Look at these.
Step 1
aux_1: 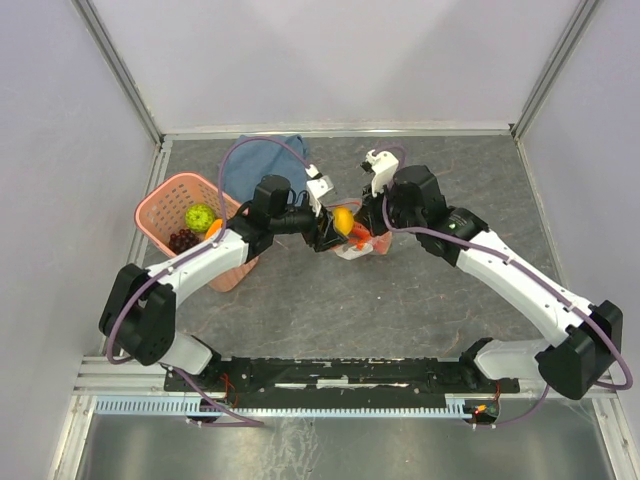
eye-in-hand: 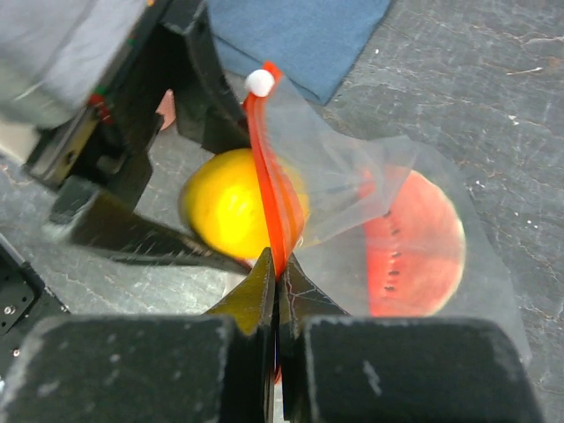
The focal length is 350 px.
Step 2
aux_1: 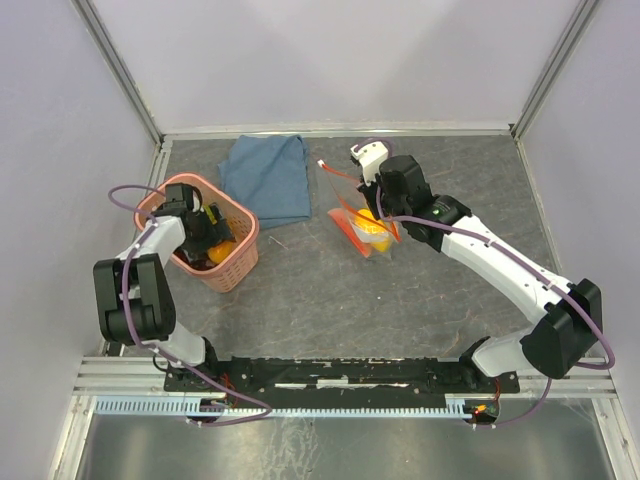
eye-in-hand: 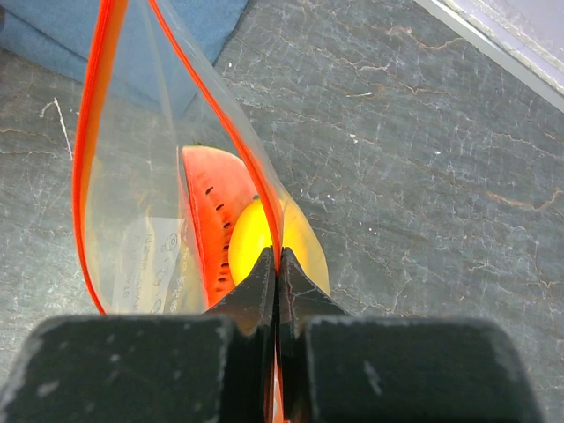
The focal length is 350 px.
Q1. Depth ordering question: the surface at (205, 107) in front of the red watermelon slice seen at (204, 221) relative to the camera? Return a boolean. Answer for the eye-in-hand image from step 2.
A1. False

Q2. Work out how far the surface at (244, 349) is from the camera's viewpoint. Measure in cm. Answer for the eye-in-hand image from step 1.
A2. ~4.3 cm.

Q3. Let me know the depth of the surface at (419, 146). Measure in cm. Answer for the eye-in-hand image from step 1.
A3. ~36.9 cm.

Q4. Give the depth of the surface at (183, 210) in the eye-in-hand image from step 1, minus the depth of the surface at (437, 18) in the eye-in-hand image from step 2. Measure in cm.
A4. -26.3 cm.

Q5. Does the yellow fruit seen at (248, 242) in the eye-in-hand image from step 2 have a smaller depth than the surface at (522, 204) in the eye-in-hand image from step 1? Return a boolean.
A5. True

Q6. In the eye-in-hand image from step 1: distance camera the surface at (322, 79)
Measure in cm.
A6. ~39.0 cm.

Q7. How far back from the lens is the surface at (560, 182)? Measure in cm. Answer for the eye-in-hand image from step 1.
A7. ~33.8 cm.

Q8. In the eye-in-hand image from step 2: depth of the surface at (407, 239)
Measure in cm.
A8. ~39.6 cm.

